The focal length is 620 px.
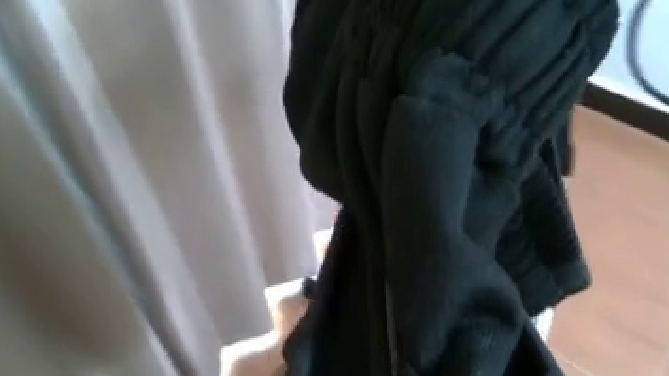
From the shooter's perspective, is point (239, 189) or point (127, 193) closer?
point (127, 193)

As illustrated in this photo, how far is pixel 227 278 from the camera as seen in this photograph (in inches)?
46.44

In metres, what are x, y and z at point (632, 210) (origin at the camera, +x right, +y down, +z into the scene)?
(0.788, 0.060, 1.591)

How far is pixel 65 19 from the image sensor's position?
65.6cm

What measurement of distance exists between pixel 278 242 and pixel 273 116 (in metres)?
0.336

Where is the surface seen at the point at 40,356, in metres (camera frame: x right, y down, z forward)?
(-0.404, 0.233, 0.842)

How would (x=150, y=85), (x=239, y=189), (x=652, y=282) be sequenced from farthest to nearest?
(x=652, y=282) → (x=239, y=189) → (x=150, y=85)

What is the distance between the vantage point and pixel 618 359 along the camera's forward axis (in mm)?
1305

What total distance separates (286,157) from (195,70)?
1.036 feet

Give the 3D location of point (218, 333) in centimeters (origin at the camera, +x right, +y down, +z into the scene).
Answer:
(-24.2, 30.6, 127.5)

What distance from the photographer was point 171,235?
979 mm

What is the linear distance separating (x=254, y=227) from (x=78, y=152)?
47.9cm

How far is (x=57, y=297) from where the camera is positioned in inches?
32.21

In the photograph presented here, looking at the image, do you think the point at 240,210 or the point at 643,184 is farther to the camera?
the point at 643,184

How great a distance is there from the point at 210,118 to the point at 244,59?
3.82 inches

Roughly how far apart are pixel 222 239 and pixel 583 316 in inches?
33.65

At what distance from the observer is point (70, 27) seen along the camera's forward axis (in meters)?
0.666

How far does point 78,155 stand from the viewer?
28.62 inches

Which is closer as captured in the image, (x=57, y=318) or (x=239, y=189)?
(x=57, y=318)

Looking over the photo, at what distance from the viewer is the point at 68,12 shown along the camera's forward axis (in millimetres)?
656

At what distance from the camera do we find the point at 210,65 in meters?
0.853

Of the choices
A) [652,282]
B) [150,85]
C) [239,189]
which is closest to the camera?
[150,85]
